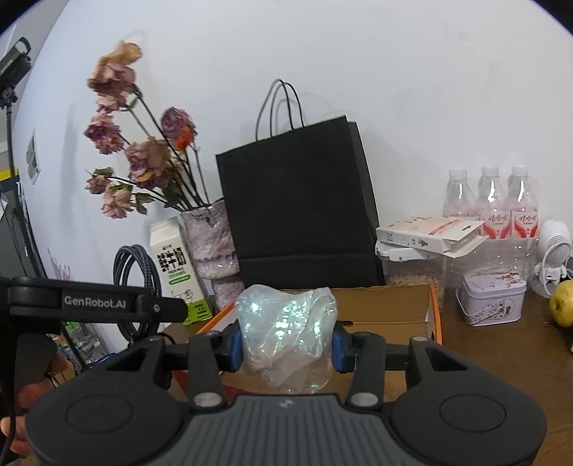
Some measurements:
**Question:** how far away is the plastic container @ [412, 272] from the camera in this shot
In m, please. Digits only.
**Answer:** 0.373

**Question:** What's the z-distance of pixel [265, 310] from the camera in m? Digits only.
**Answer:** 0.119

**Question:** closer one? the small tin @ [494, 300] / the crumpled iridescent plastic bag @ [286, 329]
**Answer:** crumpled iridescent plastic bag

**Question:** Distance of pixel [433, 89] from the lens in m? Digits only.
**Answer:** 0.330

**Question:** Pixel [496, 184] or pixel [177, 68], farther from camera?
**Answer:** pixel [177, 68]

